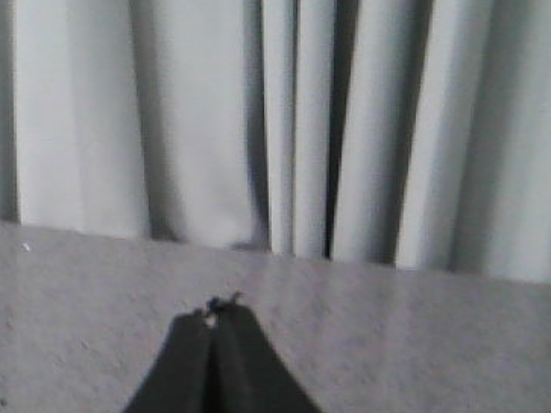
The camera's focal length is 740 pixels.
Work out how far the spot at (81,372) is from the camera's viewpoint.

48.4 cm

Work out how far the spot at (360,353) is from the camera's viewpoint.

54.0 cm

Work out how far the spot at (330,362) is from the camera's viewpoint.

52.5 cm

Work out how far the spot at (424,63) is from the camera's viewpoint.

67.3 cm

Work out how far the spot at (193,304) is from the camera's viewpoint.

58.1 cm

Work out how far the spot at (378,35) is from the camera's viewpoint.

64.9 cm

